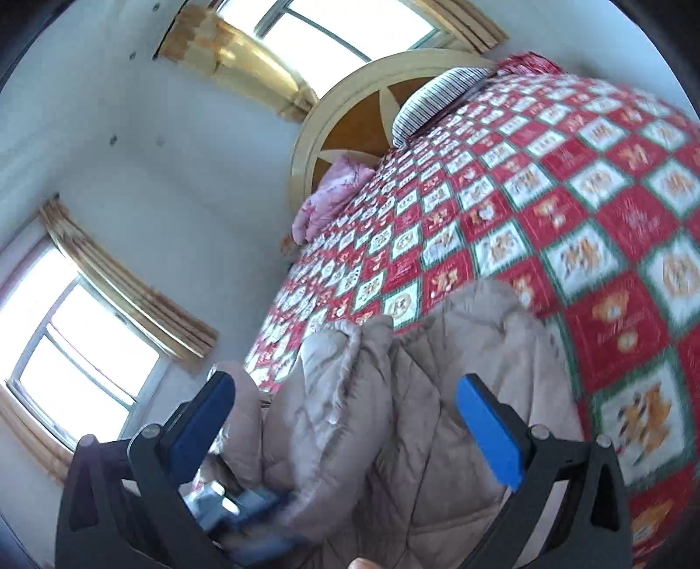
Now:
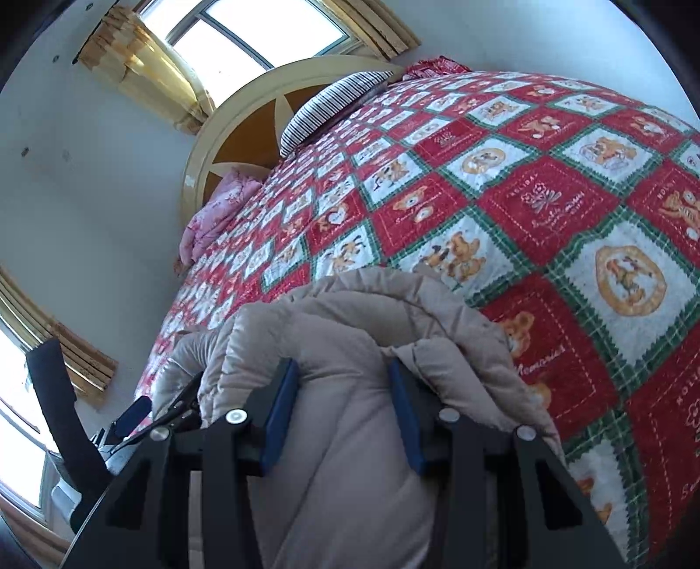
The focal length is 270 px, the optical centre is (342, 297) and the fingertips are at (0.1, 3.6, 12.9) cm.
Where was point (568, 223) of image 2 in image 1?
[649, 236]
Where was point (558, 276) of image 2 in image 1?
[642, 271]
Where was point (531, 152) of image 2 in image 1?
[628, 178]
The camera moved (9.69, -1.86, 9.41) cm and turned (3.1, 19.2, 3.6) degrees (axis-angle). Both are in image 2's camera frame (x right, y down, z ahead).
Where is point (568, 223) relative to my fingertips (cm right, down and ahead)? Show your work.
In image 1: (649, 236)
Lens distortion: too large to triangulate
Depth by eye ≈ 12.7 cm
Right of the camera ≈ 15.1 cm
Down from the camera ≈ -5.0 cm
From the fingertips = (right, down, depth) − fingertips = (15.1, -5.0, 12.7) − (0.1, 3.6, 12.9) = (15.0, -8.6, -0.2) cm
Between the fingers? no
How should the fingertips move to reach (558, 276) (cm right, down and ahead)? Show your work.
In image 1: (642, 271)
Lens distortion: too large to triangulate
Depth by eye ≈ 12.0 cm
Right of the camera ≈ 12.7 cm
Down from the camera ≈ -1.2 cm
From the fingertips = (right, down, depth) − fingertips = (12.7, -1.2, 12.0) − (0.1, 3.6, 12.9) = (12.6, -4.8, -0.9) cm
Between the fingers? no
